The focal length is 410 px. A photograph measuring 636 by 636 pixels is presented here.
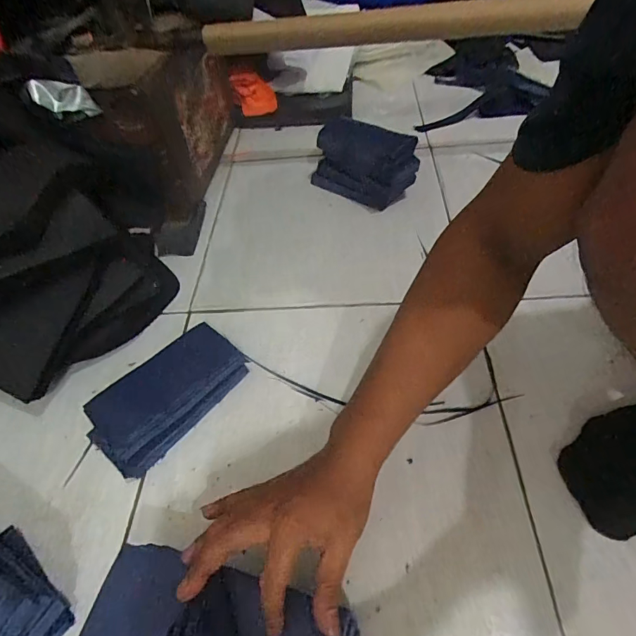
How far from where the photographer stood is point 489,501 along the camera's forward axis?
414mm

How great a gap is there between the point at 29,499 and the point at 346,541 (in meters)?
0.358

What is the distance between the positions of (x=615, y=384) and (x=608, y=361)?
0.030 meters

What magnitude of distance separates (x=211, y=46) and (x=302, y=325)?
1.522ft

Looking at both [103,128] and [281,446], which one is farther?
[103,128]

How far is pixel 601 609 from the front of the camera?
348mm

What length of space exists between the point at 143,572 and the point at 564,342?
0.517 m

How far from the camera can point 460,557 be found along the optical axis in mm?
380

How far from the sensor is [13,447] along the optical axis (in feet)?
1.581

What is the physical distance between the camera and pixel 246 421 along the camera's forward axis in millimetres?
490

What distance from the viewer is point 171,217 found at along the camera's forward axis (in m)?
0.725

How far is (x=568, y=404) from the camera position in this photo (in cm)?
46.5

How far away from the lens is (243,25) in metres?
0.600

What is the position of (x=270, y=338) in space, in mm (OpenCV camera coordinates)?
(-65, 29, 564)

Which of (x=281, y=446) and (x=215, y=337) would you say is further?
(x=215, y=337)

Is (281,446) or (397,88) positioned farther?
(397,88)

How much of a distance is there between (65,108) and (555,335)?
2.257 ft

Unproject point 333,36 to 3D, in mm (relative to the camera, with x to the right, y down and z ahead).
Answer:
(24, -420, 626)

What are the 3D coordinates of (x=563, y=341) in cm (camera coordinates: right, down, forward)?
(30.6, 3.0, 51.4)

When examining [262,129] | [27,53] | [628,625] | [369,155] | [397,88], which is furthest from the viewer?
[397,88]

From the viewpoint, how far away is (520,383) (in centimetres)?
48.4

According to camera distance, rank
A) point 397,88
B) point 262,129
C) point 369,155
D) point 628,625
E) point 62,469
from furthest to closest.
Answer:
1. point 397,88
2. point 262,129
3. point 369,155
4. point 62,469
5. point 628,625

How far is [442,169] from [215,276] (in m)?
0.459
